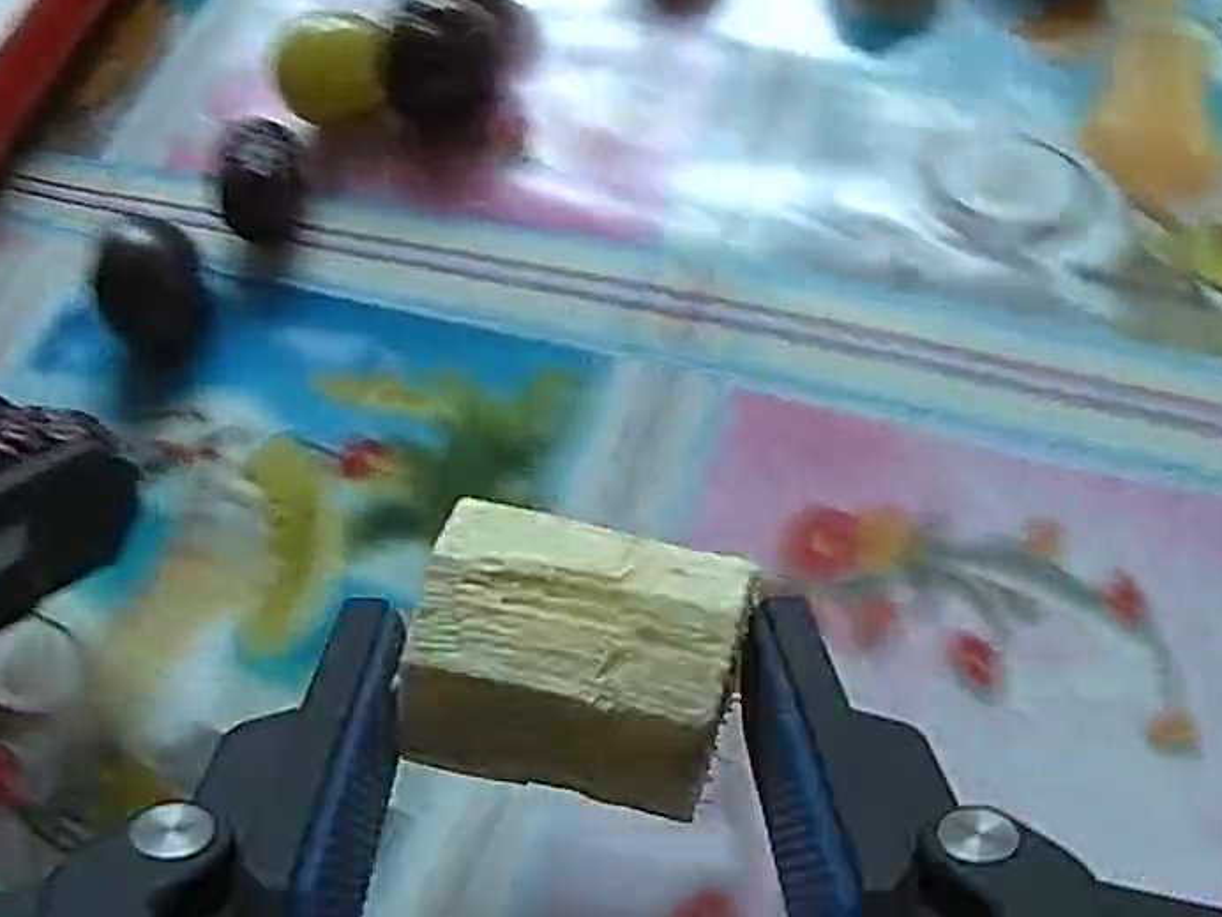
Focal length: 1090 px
> Moving a pointer rightward across the image, is the pale chunk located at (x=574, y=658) reached after the yellow-green round fruit located at (x=329, y=59)?
Yes.
> If the picture were reflected across its vertical centre line, is the pale chunk then to the left or right of the yellow-green round fruit located at (x=329, y=59)?
Left.
> If a grayscale depth render shows close things white and distant things black, which would be blacker, the yellow-green round fruit located at (x=329, y=59) or the pale chunk?
The yellow-green round fruit.
> Lowering the maximum range of a depth filter until one of the yellow-green round fruit located at (x=329, y=59) or the pale chunk is dropped, which goes first?
The yellow-green round fruit.
